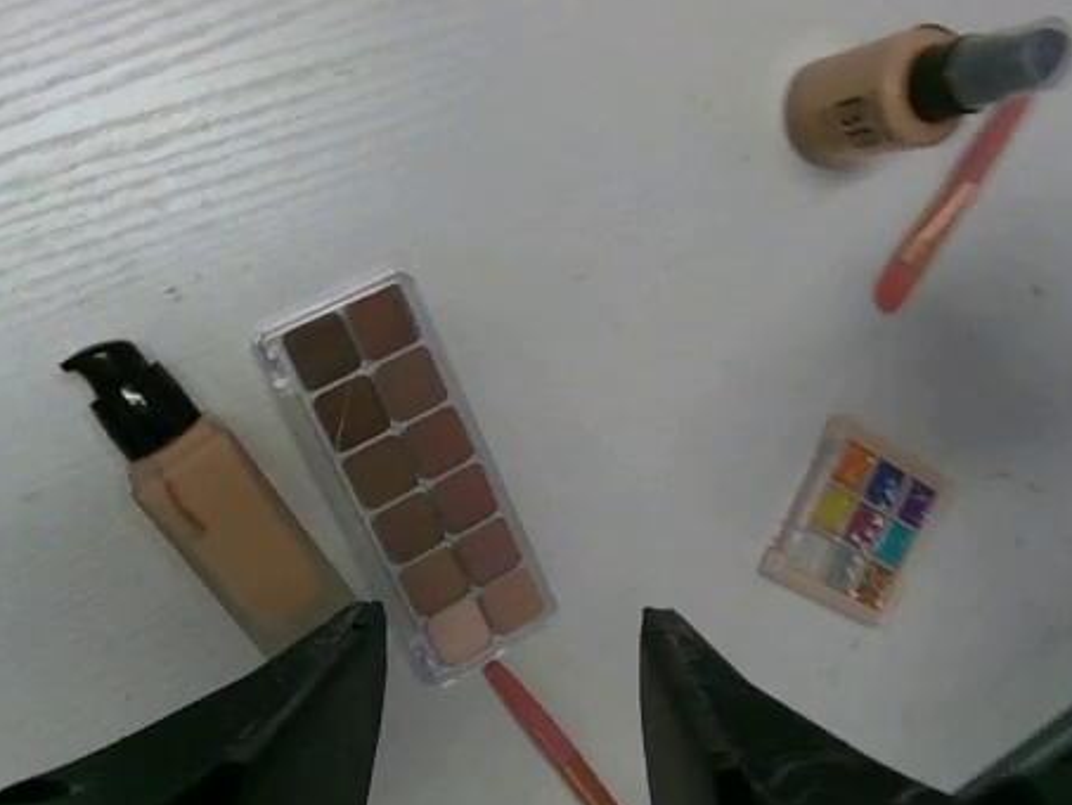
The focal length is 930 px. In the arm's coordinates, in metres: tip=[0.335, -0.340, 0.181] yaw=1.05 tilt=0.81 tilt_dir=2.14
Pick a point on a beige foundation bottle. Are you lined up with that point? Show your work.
Beige foundation bottle: at (195, 477)
Where the gripper would land, going straight down: (307, 490)
Offset right in the picture: about -0.035 m
Offset up in the picture: about 0.010 m
Picture right, in the arm's axes = (cos(yaw), sin(yaw)) = (cos(1.05), sin(1.05)) = (0.498, 0.867)
Picture up, in the arm's axes = (-sin(yaw), cos(yaw)) = (-0.867, 0.498)
Move = offset right * picture right + offset up * picture up = -0.035 * (0.498, 0.867) + 0.010 * (-0.867, 0.498) = (-0.026, -0.025) m
Target = tip + move = (0.335, -0.340) + (-0.026, -0.025) = (0.309, -0.365) m
Length of the move = sqrt((-0.026)^2 + (-0.025)^2) = 0.036 m
Lined up (within 0.02 m)? 0.036 >= 0.02, so no
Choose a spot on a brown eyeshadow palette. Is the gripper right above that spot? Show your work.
Brown eyeshadow palette: at (363, 382)
Where the gripper would land, going straight down: (307, 490)
Offset right in the picture: about 0.018 m
Offset up in the picture: about 0.033 m
Picture right, in the arm's axes = (cos(yaw), sin(yaw)) = (cos(1.05), sin(1.05)) = (0.498, 0.867)
Picture up, in the arm's axes = (-sin(yaw), cos(yaw)) = (-0.867, 0.498)
Move = offset right * picture right + offset up * picture up = 0.018 * (0.498, 0.867) + 0.033 * (-0.867, 0.498) = (-0.020, 0.032) m
Target = tip + move = (0.335, -0.340) + (-0.020, 0.032) = (0.315, -0.308) m
Length of the move = sqrt((-0.020)^2 + 0.032^2) = 0.038 m
Lined up (within 0.02 m)? 0.038 >= 0.02, so no
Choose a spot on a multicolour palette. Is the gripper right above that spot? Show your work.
Multicolour palette: at (869, 500)
Where the gripper would land, going straight down: (307, 490)
Offset right in the picture: about 0.226 m
Offset up in the picture: about -0.018 m
Picture right, in the arm's axes = (cos(yaw), sin(yaw)) = (cos(1.05), sin(1.05)) = (0.498, 0.867)
Picture up, in the arm's axes = (-sin(yaw), cos(yaw)) = (-0.867, 0.498)
Move = offset right * picture right + offset up * picture up = 0.226 * (0.498, 0.867) + (-0.018) * (-0.867, 0.498) = (0.128, 0.187) m
Target = tip + move = (0.335, -0.340) + (0.128, 0.187) = (0.463, -0.153) m
Length of the move = sqrt(0.128^2 + 0.187^2) = 0.227 m
Lined up (within 0.02 m)? 0.227 >= 0.02, so no
